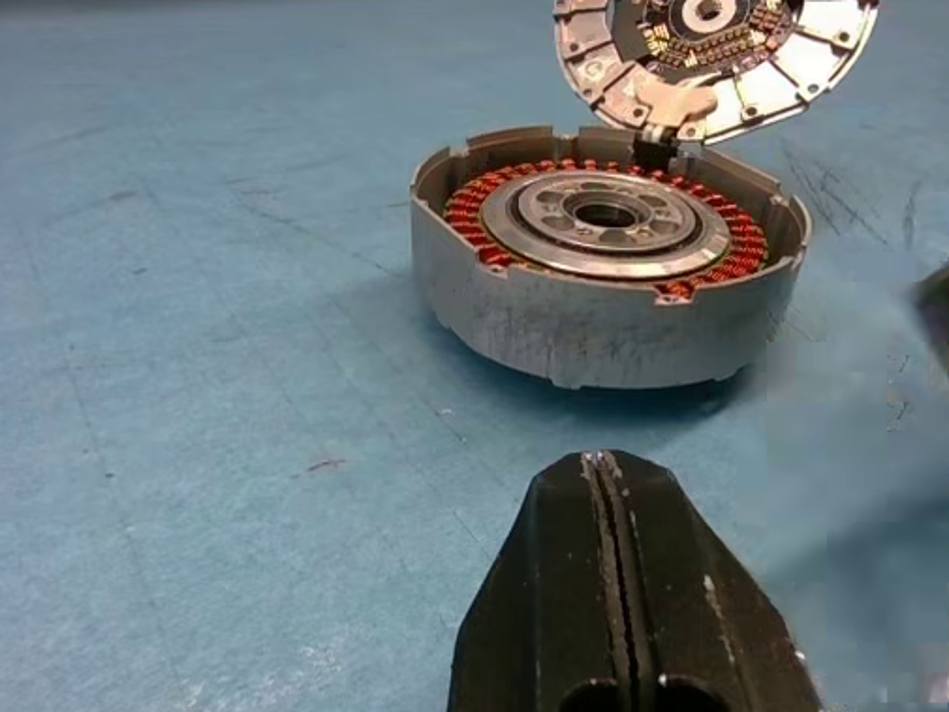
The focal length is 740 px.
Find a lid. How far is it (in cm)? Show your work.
Location: (703, 32)
Edge pixels: (557, 31), (871, 31)
Size in pixels = 871 - 557 = 314 px
Actual size ~ 9.1 cm
Depth = focal length * actual size / size in pixels = 740 * 9.1 / 314 = 21.4 cm
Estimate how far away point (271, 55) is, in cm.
33.1
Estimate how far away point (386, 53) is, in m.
0.345
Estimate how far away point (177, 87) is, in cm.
29.6
